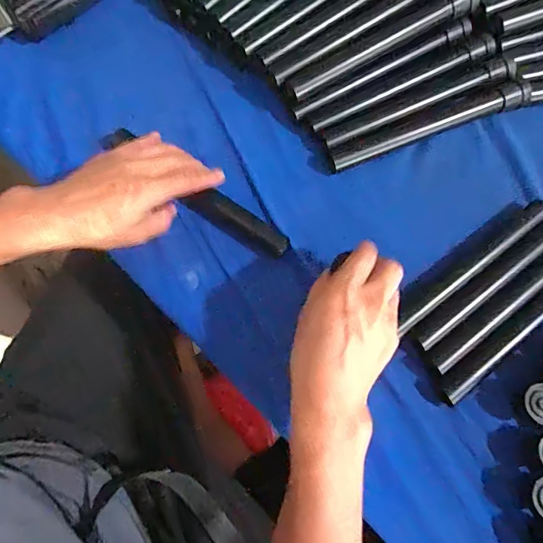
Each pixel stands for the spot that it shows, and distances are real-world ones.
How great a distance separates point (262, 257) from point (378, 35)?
281mm

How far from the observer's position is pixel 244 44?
47.2 cm

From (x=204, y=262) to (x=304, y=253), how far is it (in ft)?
0.34

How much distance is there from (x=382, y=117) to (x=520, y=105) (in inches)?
6.51

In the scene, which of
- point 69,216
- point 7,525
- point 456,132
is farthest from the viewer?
point 456,132

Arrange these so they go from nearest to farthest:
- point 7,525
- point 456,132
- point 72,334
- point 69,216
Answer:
point 7,525 → point 69,216 → point 456,132 → point 72,334

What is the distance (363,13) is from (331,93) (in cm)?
9.9

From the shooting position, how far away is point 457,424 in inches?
15.24

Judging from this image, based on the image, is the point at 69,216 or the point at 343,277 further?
the point at 69,216

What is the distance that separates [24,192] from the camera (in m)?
0.37

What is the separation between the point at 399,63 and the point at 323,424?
0.41 metres

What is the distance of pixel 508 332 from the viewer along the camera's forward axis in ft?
1.31

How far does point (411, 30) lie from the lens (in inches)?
18.43

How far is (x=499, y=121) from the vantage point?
18.50 inches

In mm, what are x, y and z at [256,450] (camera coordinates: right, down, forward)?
(-19, 239, 568)

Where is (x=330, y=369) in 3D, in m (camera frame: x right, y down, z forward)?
(0.044, 0.072, 0.311)

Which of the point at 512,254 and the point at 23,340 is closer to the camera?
the point at 512,254

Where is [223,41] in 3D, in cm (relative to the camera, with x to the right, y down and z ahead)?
(-5.5, -26.5, 48.5)

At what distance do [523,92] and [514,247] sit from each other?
0.19m

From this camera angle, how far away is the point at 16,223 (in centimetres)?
35.0

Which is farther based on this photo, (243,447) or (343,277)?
(243,447)

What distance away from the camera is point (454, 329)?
400 mm

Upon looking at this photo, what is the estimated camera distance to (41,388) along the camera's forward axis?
474mm
